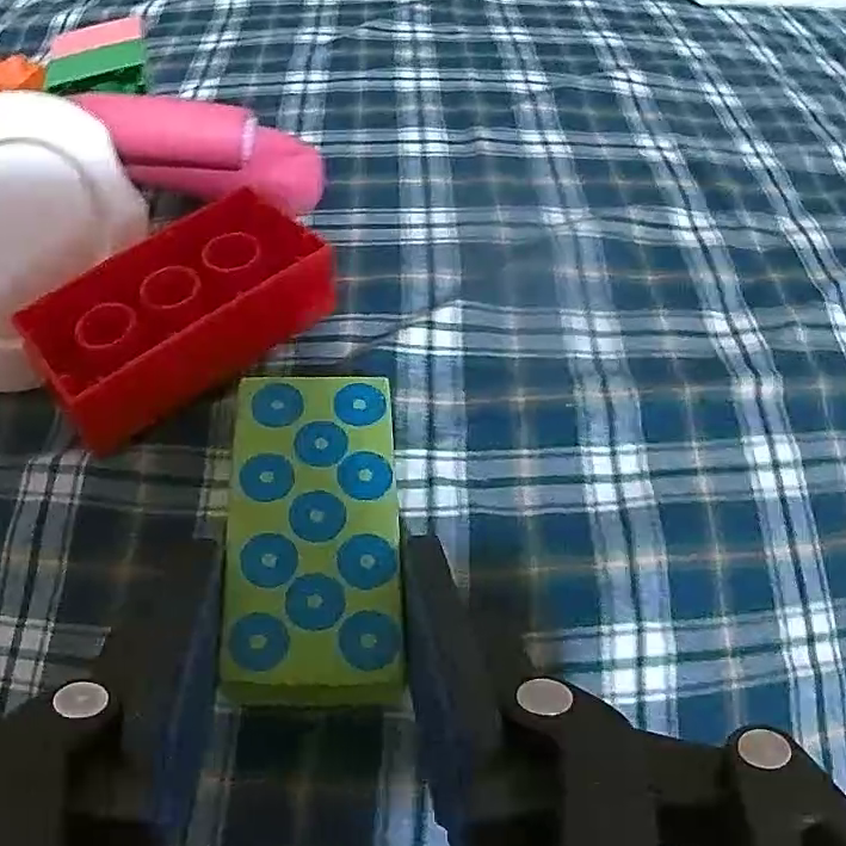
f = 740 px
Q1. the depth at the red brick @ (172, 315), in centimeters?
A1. 14.6 centimeters

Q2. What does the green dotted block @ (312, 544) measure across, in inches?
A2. 1.1 inches

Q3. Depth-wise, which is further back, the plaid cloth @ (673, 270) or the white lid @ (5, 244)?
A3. the plaid cloth

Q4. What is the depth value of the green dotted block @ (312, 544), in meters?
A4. 0.116 meters

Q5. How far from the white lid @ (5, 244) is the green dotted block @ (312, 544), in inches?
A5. 3.6 inches

